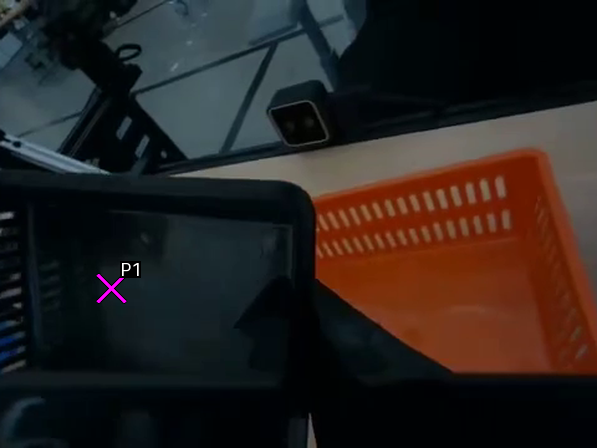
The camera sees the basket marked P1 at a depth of 15.2 cm.
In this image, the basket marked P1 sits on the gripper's left.
